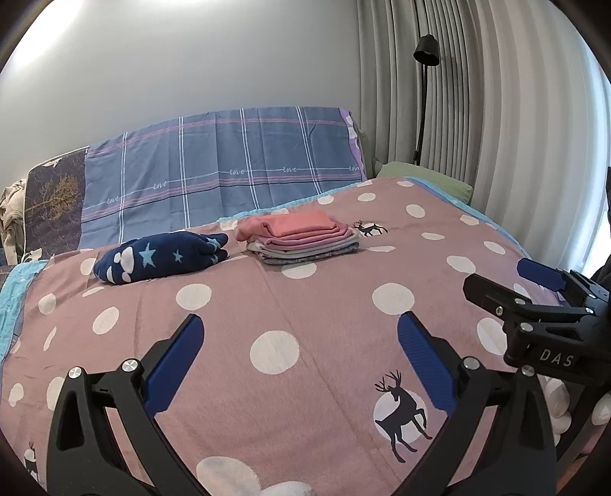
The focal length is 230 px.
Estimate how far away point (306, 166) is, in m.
1.123
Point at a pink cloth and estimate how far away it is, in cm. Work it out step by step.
Position in the image: (298, 223)
Opposite edges: (235, 231), (335, 221)
Span in pixels = √((335 − 235)² + (231 − 221)²) = 100 px
True span ≈ 23.6 cm
Distance from the camera = focal length × true span / span in pixels = 230 × 23.6 / 100 = 54.3 cm
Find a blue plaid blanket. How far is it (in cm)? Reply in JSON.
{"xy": [183, 173], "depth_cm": 90.4}
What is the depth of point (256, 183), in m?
1.016
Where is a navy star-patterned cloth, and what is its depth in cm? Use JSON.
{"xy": [168, 253], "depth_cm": 44.7}
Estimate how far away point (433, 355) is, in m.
0.073
